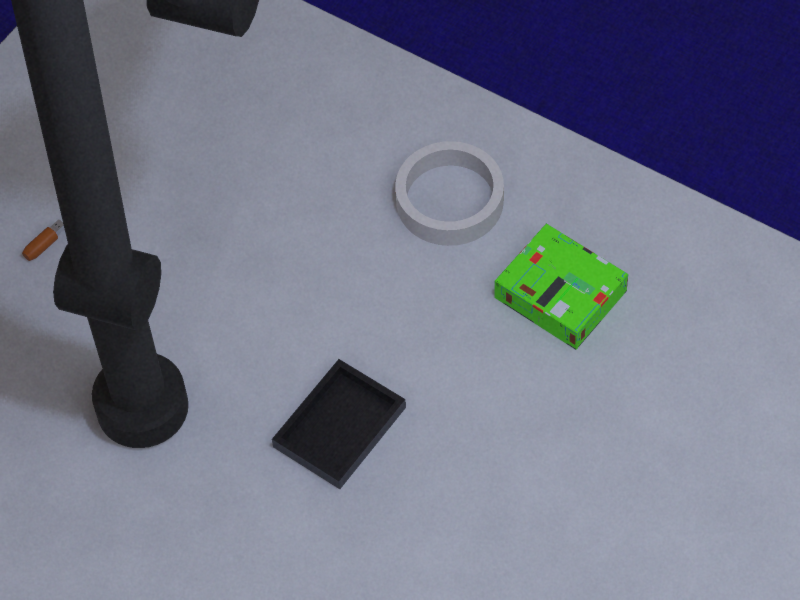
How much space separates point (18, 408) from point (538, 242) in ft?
1.50

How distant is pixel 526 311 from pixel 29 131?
1.597 feet

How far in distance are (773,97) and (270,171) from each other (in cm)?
102.9

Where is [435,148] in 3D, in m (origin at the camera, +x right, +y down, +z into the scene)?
(0.031, -0.132, 1.894)

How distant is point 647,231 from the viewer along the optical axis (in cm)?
186.9

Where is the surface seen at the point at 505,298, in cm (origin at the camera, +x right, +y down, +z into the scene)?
(8.9, -0.1, 182.5)

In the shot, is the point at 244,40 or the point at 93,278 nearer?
the point at 93,278

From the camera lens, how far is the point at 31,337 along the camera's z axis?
1.83 metres

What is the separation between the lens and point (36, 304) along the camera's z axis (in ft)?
6.07

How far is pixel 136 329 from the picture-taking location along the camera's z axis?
1619 millimetres

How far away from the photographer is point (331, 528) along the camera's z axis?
172.9cm

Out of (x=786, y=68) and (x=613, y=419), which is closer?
(x=613, y=419)

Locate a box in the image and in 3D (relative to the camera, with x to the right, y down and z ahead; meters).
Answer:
(561,286), at (0.135, -0.011, 1.809)

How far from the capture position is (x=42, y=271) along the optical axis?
1869mm

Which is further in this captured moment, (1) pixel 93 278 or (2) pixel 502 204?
(2) pixel 502 204

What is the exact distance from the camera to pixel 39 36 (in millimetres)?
1373

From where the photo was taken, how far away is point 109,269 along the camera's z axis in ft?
5.18

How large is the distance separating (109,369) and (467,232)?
0.34 m
